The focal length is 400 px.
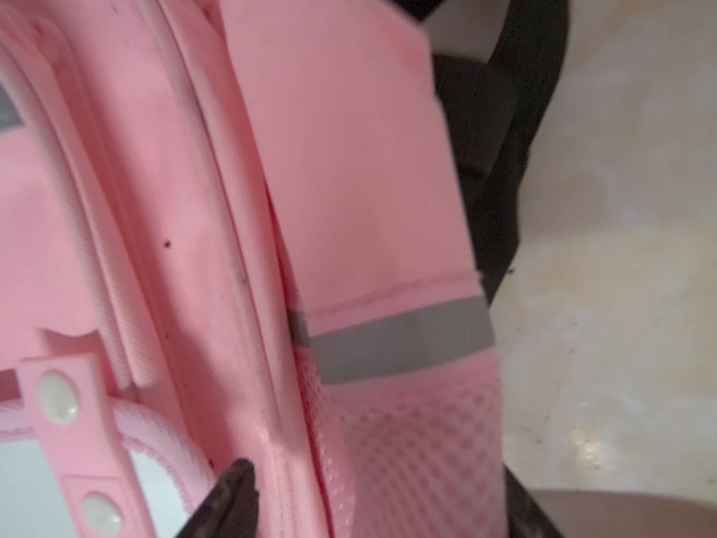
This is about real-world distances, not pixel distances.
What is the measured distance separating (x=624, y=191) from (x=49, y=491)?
8.15 inches

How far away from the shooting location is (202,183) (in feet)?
0.287

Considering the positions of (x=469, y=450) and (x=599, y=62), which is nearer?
(x=469, y=450)

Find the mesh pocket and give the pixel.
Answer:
(422, 420)

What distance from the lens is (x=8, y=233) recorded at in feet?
0.339

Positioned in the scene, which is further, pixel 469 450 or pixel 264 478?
pixel 264 478

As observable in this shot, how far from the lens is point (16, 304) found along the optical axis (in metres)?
0.109

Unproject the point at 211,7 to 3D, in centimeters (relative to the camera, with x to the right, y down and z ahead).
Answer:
(-3.3, -5.5, 8.8)

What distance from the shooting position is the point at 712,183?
0.132 m

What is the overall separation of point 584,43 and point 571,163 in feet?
0.123

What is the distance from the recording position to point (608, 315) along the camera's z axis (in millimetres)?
147

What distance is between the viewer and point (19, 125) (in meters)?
0.094

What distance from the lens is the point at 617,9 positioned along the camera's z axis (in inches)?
5.05

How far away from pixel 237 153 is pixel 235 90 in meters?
0.013

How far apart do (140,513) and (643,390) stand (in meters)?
0.175

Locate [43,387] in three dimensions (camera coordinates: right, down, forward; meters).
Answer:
(-0.082, 0.029, 0.106)

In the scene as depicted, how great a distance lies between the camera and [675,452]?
0.151m

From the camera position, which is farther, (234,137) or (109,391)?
(109,391)
